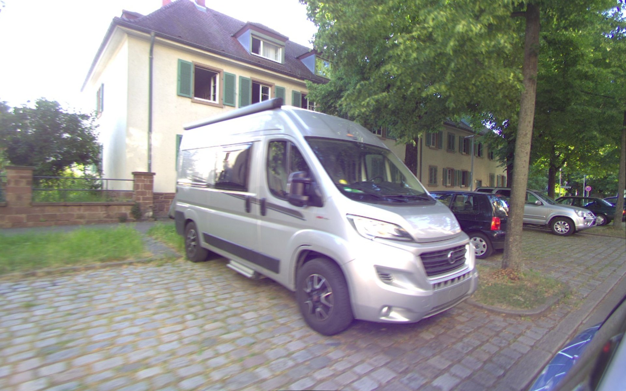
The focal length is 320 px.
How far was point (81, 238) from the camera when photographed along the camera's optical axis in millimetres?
5951

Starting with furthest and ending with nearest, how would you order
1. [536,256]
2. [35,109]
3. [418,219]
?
[35,109]
[536,256]
[418,219]

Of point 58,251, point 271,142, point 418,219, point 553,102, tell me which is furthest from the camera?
point 553,102

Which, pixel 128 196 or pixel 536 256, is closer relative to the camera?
pixel 536 256

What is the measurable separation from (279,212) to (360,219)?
107 cm

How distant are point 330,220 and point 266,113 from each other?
5.85 ft

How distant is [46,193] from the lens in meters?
11.1

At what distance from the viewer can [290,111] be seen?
13.1 feet

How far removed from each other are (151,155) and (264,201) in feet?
31.8

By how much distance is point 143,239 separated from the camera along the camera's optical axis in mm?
6957

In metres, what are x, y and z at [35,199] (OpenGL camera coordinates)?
(-7.42, -0.19, -8.78)

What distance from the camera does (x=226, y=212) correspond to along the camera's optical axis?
4800 mm

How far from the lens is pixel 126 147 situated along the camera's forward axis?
11401mm

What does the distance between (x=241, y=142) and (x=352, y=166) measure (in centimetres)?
186

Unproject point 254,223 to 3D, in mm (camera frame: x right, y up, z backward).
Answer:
(-709, -395, -4230)

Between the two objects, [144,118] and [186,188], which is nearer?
[186,188]

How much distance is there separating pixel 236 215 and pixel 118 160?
10.2 m

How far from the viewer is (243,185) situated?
14.6 feet

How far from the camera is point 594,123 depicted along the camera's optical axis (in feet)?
42.4

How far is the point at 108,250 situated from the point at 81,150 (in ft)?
27.2

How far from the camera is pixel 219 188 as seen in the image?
499cm

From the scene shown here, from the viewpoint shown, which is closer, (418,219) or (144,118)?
(418,219)

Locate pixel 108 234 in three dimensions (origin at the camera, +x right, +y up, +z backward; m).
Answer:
(-4.21, -0.87, -6.79)
